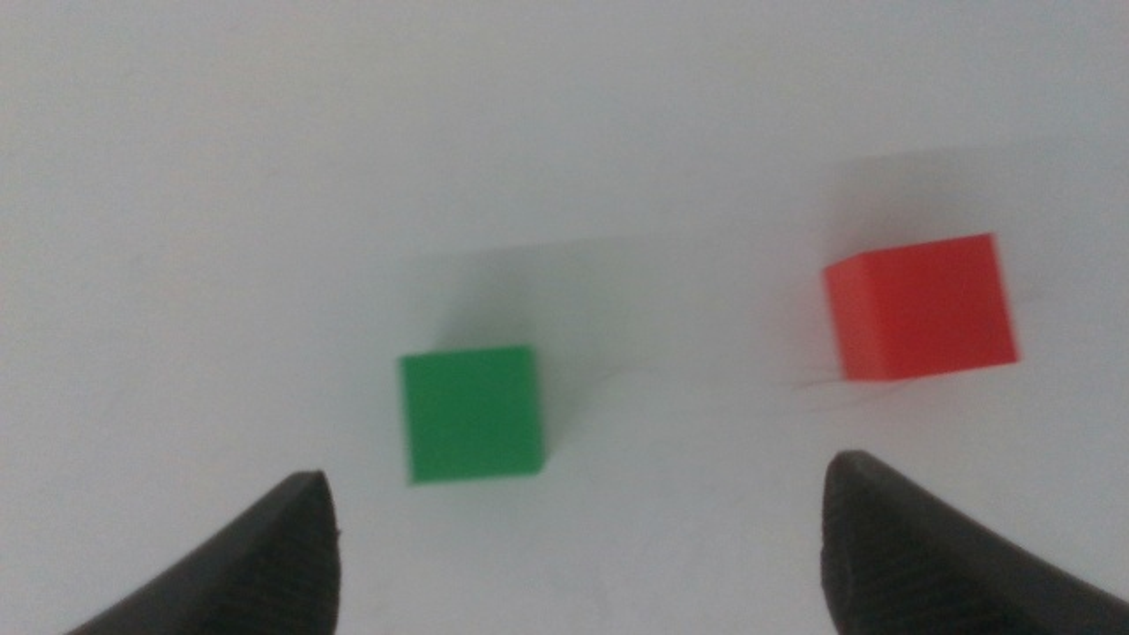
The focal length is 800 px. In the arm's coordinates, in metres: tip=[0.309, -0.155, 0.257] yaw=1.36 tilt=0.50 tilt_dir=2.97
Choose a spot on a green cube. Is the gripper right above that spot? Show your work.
Green cube: at (471, 415)
Where the gripper would land: (596, 446)
Offset right in the picture: about -0.045 m
Offset up in the picture: about 0.016 m
Picture right, in the arm's axes = (cos(yaw), sin(yaw)) = (cos(1.36), sin(1.36)) = (0.209, 0.978)
Picture up, in the arm's axes = (-sin(yaw), cos(yaw)) = (-0.978, 0.209)
Move = offset right * picture right + offset up * picture up = -0.045 * (0.209, 0.978) + 0.016 * (-0.978, 0.209) = (-0.025, -0.041) m
Target = tip + move = (0.309, -0.155) + (-0.025, -0.041) = (0.284, -0.196) m
Length of the move = sqrt((-0.025)^2 + (-0.041)^2) = 0.048 m
Lined up (within 0.02 m)? 0.048 >= 0.02, so no
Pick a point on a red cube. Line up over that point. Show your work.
Red cube: at (919, 306)
Where the gripper would land: (596, 446)
Offset right in the picture: about 0.115 m
Offset up in the picture: about 0.047 m
Picture right, in the arm's axes = (cos(yaw), sin(yaw)) = (cos(1.36), sin(1.36)) = (0.209, 0.978)
Picture up, in the arm's axes = (-sin(yaw), cos(yaw)) = (-0.978, 0.209)
Move = offset right * picture right + offset up * picture up = 0.115 * (0.209, 0.978) + 0.047 * (-0.978, 0.209) = (-0.022, 0.122) m
Target = tip + move = (0.309, -0.155) + (-0.022, 0.122) = (0.287, -0.033) m
Length of the move = sqrt((-0.022)^2 + 0.122^2) = 0.124 m
Lined up before moving (within 0.02 m)? 0.124 >= 0.02, so no
